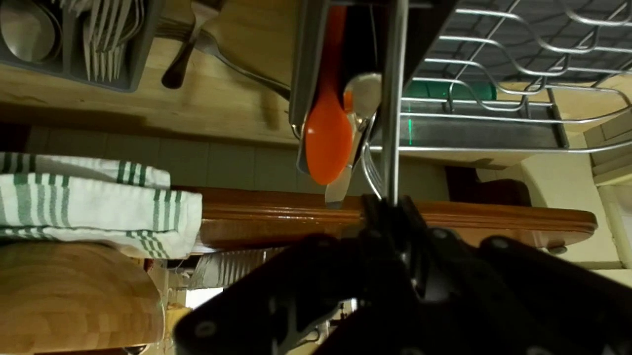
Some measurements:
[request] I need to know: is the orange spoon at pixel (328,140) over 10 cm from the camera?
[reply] yes
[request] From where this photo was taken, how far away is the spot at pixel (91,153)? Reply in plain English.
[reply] The depth is 55.0 cm.
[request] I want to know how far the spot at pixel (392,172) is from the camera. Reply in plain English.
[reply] That's 15.0 cm.
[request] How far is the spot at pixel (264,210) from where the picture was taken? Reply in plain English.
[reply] Approximately 47.3 cm.
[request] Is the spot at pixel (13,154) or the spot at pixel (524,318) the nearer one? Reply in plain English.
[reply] It looks like the spot at pixel (524,318) is nearer.
